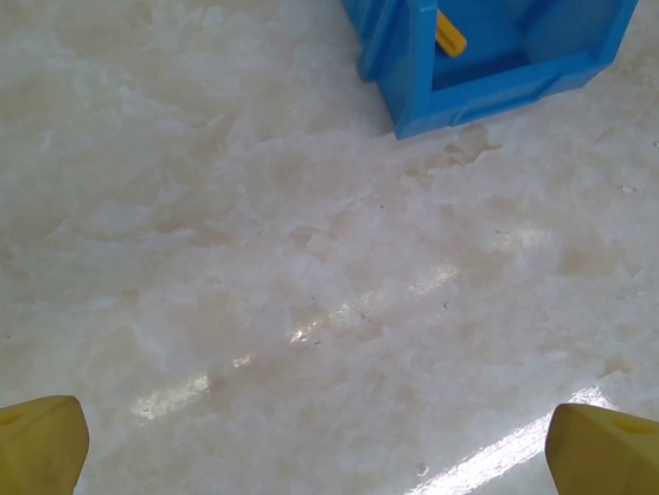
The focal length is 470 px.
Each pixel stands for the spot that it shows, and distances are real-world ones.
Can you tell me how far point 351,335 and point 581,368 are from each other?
168 millimetres

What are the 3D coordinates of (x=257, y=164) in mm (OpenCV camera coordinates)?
(-52, -60, 337)

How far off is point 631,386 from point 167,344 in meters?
0.328

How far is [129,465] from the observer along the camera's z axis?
0.939ft

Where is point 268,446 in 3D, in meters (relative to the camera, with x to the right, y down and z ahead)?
(-0.040, 0.130, 0.299)

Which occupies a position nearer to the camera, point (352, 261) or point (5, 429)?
point (5, 429)

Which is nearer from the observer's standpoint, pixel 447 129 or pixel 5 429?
pixel 5 429

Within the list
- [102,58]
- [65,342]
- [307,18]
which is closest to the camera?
[65,342]

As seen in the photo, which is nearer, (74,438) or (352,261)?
(74,438)

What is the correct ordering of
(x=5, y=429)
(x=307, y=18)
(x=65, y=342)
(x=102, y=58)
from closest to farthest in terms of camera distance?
(x=5, y=429) < (x=65, y=342) < (x=102, y=58) < (x=307, y=18)

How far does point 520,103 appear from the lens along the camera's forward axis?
0.345 meters

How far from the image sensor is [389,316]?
0.327 metres

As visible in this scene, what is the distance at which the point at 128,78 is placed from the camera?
1.106 ft

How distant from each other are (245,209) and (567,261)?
240 millimetres

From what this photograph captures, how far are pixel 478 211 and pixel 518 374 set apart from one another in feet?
0.393

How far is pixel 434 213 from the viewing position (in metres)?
0.346

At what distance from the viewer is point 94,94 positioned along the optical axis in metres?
0.331

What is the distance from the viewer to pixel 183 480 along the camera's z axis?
0.289 meters

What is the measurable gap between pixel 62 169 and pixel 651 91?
0.464 meters

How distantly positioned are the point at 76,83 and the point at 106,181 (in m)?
0.078

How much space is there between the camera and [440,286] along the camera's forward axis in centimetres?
33.6

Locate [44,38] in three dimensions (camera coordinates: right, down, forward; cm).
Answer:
(-21.0, -15.4, 33.5)

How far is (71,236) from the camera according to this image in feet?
1.014
